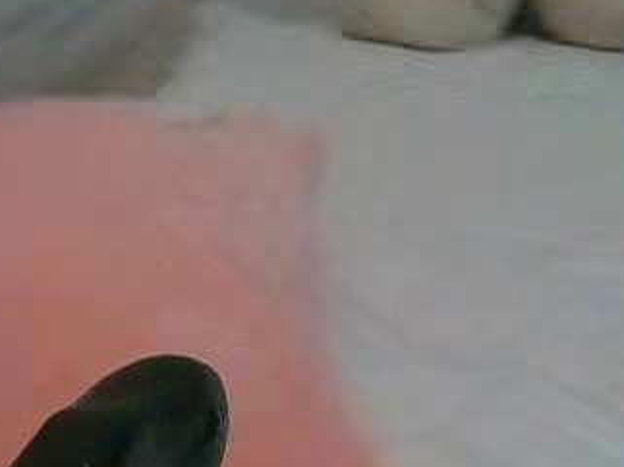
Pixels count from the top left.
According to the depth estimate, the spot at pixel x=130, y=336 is 23.2 cm from the camera.
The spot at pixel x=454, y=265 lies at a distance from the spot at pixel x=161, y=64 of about 50.3 cm.
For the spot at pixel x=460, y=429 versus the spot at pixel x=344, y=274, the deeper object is the spot at pixel x=344, y=274.
